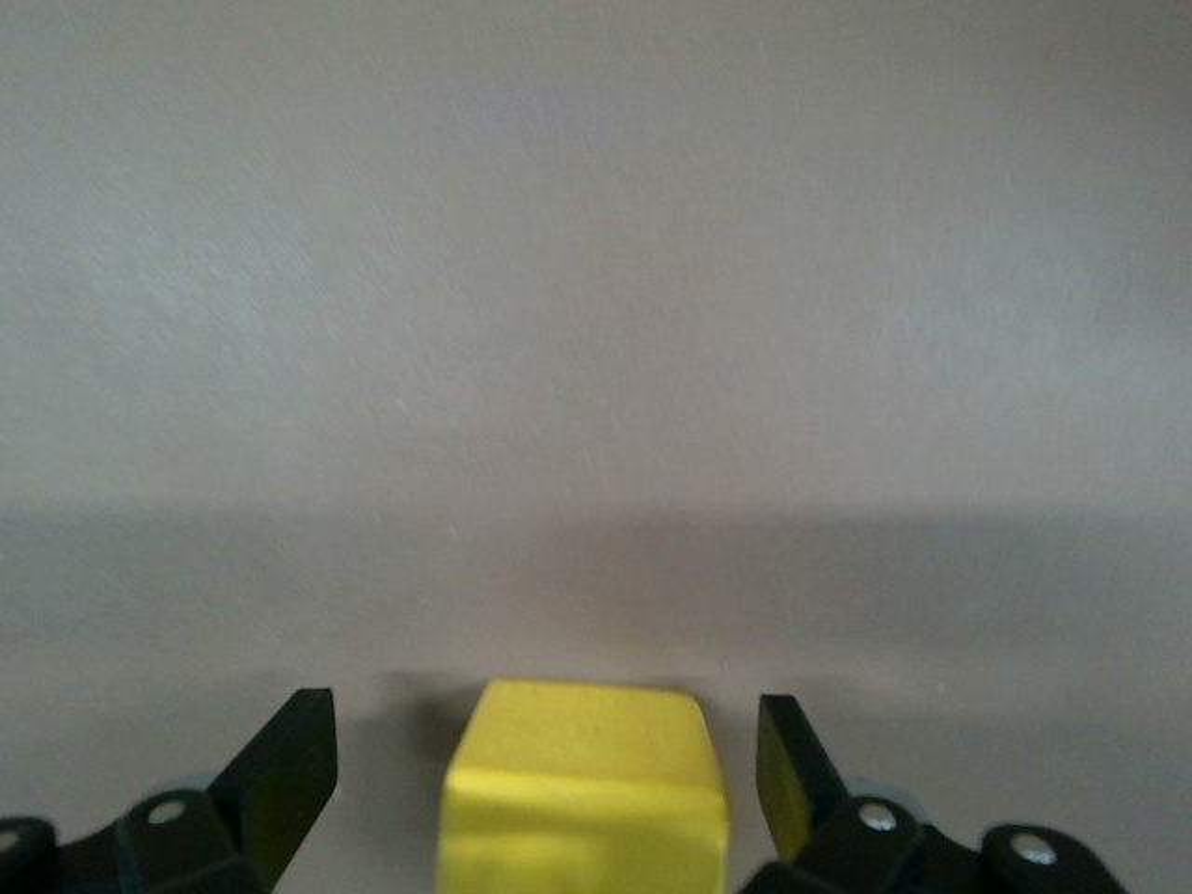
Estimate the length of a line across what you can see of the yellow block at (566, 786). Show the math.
Physical size: about 4.9 cm
Endpoints: (444, 786), (723, 786)
Apparent size = 723 - 444 = 279 px
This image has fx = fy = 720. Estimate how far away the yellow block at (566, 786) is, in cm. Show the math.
Depth = focal length * physical size / apparent size = 720 * 4.9 / 279 = 12.6 cm
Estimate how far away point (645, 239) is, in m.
0.161
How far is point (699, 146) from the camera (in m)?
0.160
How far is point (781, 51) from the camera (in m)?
0.159
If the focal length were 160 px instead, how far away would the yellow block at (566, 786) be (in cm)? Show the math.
Depth = focal length * physical size / apparent size = 160 * 4.9 / 279 = 2.8 cm
